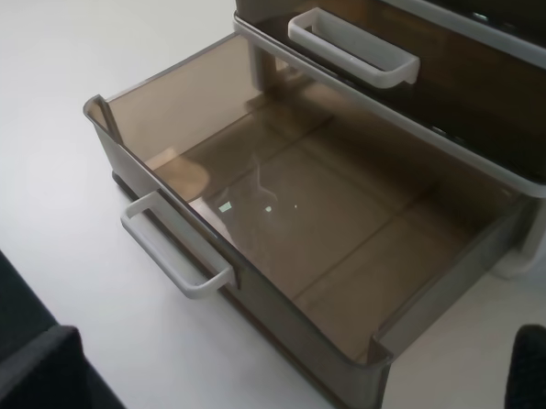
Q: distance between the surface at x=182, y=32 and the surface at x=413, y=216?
376 mm
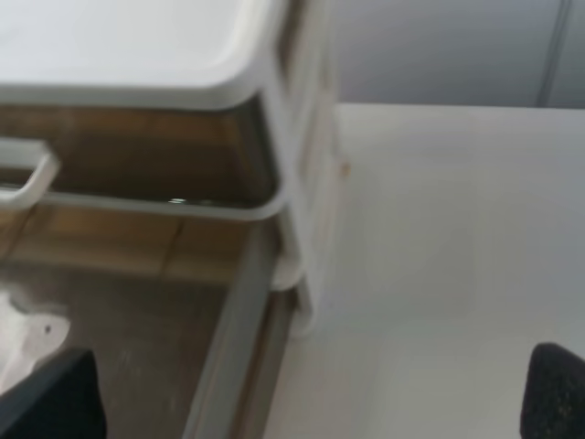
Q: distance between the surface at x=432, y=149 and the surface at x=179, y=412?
347 mm
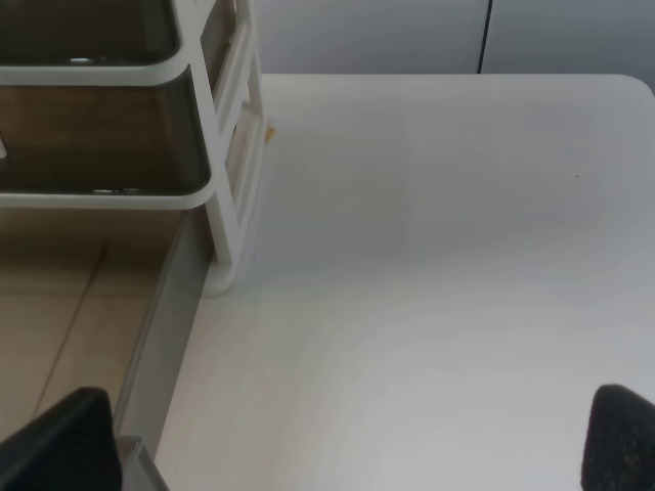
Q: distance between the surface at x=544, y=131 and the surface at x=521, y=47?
159 mm
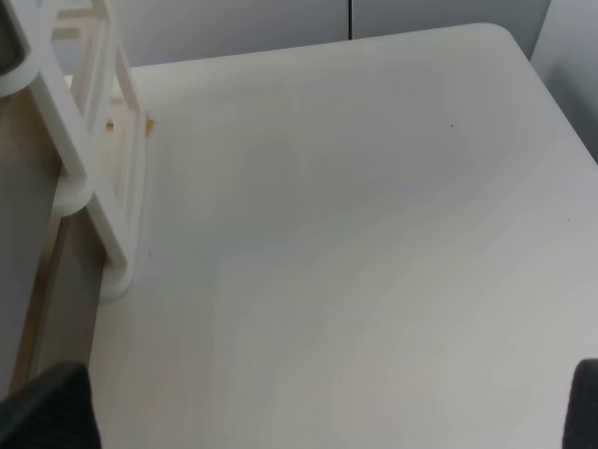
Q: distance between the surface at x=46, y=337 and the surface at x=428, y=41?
457 mm
